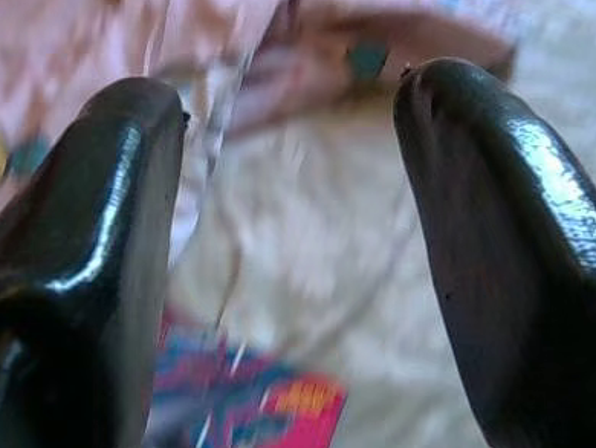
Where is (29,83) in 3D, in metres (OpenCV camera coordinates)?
(-0.215, -0.112, 0.473)

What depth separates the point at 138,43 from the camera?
507 millimetres

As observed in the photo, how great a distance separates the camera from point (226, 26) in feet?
1.674

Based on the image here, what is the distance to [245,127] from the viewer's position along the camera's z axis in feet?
1.749

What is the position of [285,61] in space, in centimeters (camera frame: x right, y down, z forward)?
(-1.3, -15.1, 55.6)

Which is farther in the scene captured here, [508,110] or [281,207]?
[281,207]

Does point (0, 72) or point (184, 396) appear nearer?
point (184, 396)

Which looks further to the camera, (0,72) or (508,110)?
(0,72)

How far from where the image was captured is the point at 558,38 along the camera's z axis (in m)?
0.712

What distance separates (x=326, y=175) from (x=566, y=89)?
30.9cm

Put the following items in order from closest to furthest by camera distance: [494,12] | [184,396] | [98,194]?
[98,194] → [184,396] → [494,12]

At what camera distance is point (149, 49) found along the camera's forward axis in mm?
506

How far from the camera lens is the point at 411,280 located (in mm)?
476

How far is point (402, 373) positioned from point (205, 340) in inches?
5.36

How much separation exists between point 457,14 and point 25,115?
407 millimetres

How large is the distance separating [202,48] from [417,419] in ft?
1.083

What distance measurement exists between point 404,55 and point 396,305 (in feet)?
0.867

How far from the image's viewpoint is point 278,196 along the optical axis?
50.7 centimetres

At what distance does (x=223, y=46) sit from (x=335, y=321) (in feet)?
0.796

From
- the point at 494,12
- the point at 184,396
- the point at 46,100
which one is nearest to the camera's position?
the point at 184,396

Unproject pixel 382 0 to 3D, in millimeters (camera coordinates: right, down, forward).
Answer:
(80, -213, 567)

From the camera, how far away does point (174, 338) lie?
16.02 inches

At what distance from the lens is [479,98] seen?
0.075 metres
